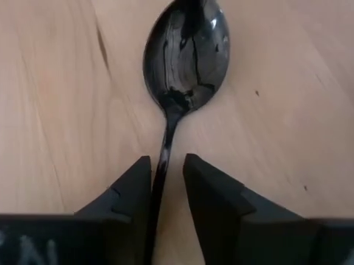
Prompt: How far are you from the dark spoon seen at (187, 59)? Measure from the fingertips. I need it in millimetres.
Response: 51 millimetres

